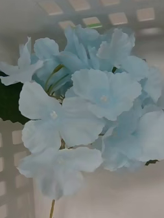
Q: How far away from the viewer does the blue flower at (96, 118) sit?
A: 17.7cm
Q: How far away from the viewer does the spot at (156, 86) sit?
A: 20.7cm
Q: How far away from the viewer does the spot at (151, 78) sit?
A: 20.7cm
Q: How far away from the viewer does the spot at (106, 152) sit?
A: 18.5cm
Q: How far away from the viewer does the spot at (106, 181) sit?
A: 27.5cm
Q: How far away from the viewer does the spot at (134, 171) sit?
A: 26.3cm
